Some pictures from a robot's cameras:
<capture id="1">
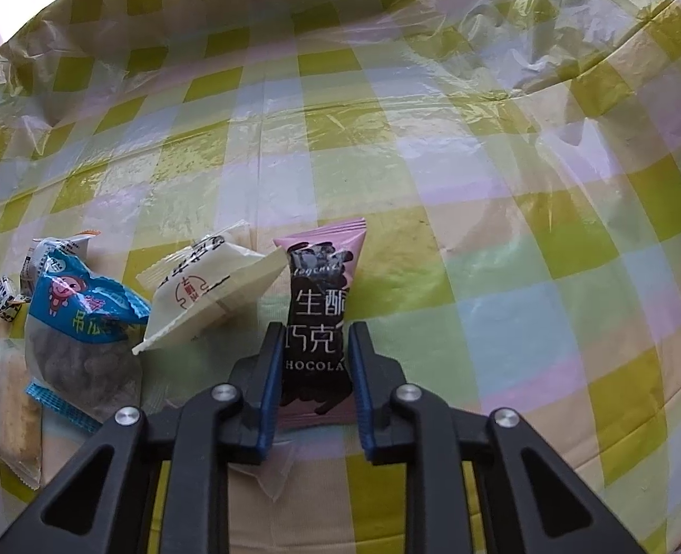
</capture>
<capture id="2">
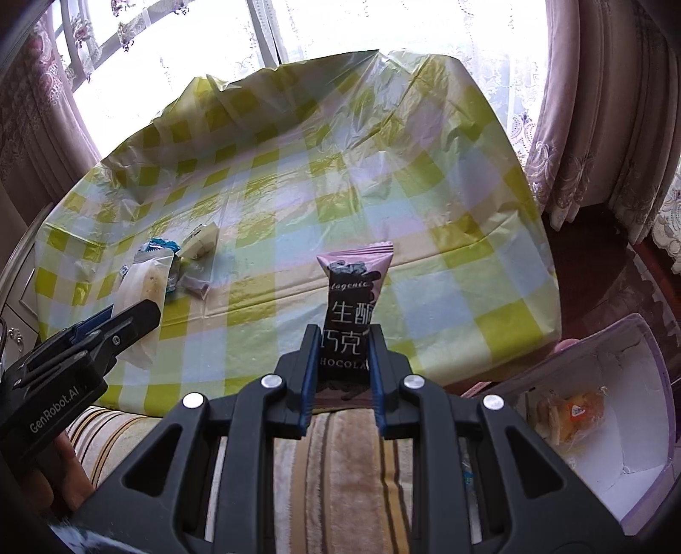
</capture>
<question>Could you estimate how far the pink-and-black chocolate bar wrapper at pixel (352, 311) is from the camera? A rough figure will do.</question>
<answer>approx. 111 mm</answer>
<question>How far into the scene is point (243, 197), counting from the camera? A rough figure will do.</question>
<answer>approx. 393 mm</answer>
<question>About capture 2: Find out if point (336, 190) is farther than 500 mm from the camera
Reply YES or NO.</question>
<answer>NO</answer>
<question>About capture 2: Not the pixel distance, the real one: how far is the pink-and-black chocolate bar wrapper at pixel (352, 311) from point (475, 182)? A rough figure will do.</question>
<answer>approx. 228 mm</answer>
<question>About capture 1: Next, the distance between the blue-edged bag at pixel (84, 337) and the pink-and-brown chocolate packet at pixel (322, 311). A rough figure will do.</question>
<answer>approx. 92 mm</answer>
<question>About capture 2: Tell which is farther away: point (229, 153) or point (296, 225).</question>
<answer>point (229, 153)</answer>
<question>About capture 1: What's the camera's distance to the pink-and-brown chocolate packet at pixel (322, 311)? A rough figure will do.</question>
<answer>approx. 114 mm</answer>
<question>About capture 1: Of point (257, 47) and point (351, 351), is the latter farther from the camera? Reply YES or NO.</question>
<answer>NO</answer>
